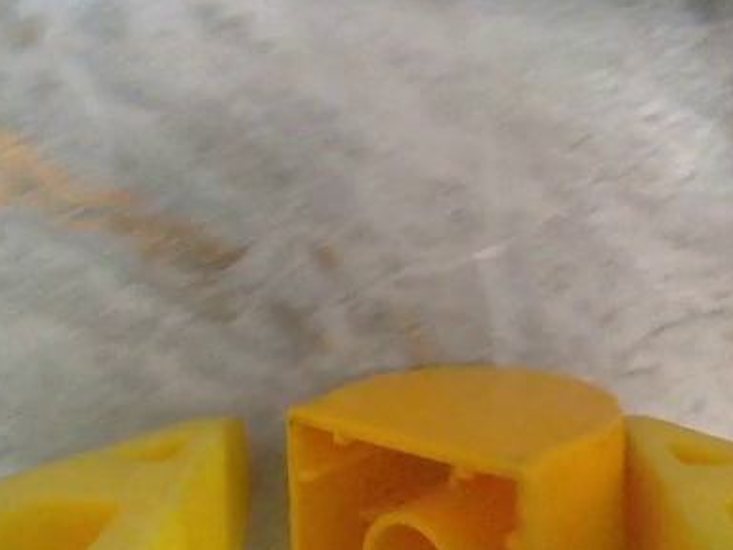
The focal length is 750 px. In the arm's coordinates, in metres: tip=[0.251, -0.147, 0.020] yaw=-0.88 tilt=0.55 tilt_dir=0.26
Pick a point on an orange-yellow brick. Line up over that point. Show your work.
Orange-yellow brick: at (460, 529)
Going straight down, the gripper lands at: (424, 458)
Offset right in the image ≈ -0.001 m
Offset up in the image ≈ -0.002 m
Image right, in the arm's axes = (cos(yaw), sin(yaw)) = (cos(-0.88), sin(-0.88)) = (0.637, -0.771)
Image up, in the arm's axes = (-sin(yaw), cos(yaw)) = (0.771, 0.637)
Move = offset right × image right + offset up × image up = -0.001 × (0.637, -0.771) + (-0.002) × (0.771, 0.637) = (-0.002, -0.001) m
Target = tip + move = (0.251, -0.147) + (-0.002, -0.001) = (0.249, -0.148) m
Distance to move = √((-0.002)² + (-0.001)²) = 0.002 m
Already lined up (within 0.02 m)? 0.002 < 0.02, so yes
